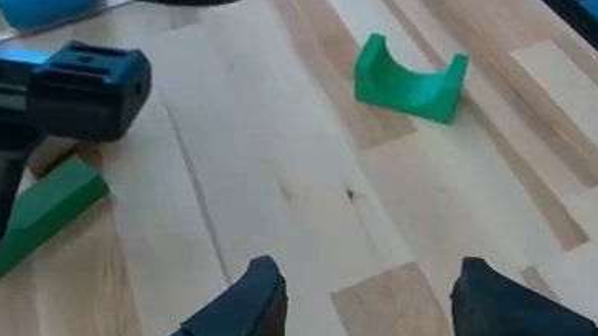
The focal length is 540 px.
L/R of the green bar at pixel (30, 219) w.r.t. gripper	left
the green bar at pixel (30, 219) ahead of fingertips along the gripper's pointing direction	15 centimeters
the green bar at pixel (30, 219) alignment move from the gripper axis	15 centimeters to the left, 5 centimeters down
